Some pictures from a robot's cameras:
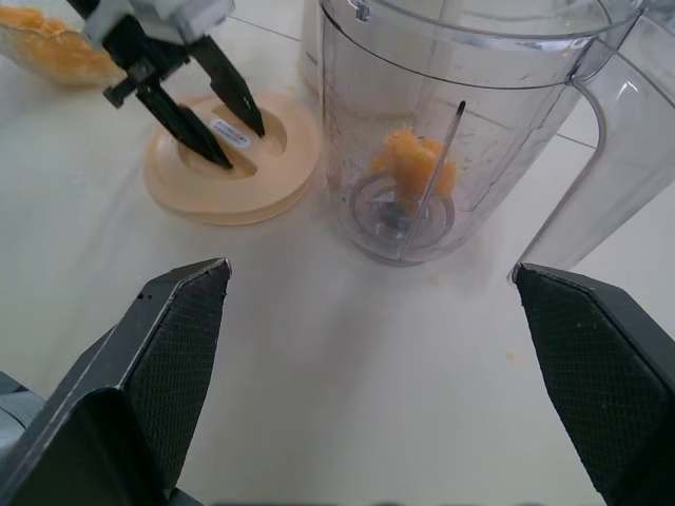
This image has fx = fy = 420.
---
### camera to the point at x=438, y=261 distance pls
11.0 inches

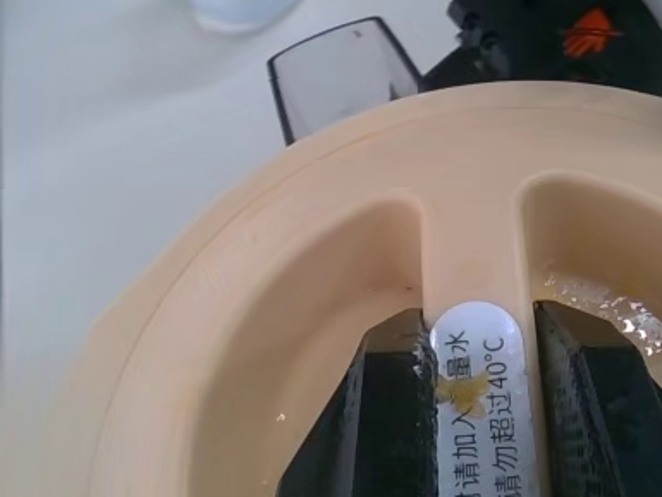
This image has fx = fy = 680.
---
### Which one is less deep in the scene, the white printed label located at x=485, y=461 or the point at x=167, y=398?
the white printed label located at x=485, y=461

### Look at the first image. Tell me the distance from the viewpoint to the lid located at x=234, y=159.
11.9 inches

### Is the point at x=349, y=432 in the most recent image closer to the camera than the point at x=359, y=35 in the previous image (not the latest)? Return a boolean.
true

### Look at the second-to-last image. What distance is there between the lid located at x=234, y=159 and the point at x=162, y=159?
2.0 inches

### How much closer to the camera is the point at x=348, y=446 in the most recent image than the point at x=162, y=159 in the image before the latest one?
9.2 inches

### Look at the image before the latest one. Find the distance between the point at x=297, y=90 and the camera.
14.8 inches

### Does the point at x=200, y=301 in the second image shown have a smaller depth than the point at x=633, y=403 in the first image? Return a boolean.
false

